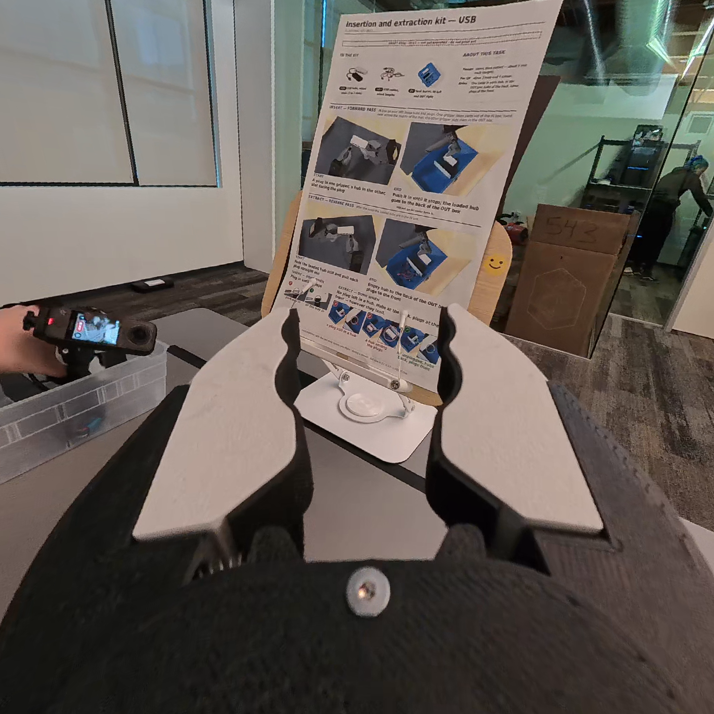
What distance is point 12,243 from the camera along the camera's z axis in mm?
2335

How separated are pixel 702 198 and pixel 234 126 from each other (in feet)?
15.083

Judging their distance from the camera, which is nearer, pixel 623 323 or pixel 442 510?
pixel 442 510

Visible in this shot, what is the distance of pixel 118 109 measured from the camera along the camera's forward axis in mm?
2550

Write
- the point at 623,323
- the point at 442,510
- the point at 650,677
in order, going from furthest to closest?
1. the point at 623,323
2. the point at 442,510
3. the point at 650,677

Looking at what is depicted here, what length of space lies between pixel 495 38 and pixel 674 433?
2206 mm

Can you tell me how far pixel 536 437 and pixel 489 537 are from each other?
0.073 ft

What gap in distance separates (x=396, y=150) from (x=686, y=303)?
381.6 cm

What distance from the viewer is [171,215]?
3047 mm

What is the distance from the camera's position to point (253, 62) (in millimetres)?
2908

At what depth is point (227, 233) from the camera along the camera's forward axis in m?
3.523

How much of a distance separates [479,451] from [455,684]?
0.124 feet

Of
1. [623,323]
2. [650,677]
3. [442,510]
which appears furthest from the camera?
[623,323]

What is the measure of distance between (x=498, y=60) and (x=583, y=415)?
1.519 ft

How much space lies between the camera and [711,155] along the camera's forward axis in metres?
3.304

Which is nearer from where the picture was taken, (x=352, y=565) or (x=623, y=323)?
(x=352, y=565)

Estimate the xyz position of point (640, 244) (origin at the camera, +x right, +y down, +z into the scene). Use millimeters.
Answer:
(3536, -1406, 4425)

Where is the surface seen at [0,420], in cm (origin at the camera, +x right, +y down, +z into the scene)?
(-38.4, 6.6, 43.2)

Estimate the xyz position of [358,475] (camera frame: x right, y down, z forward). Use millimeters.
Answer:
(4, 156, 517)

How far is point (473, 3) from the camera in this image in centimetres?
361.2

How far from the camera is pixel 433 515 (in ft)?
1.551

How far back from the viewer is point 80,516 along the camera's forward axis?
68 mm

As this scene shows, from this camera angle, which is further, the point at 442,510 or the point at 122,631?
the point at 442,510
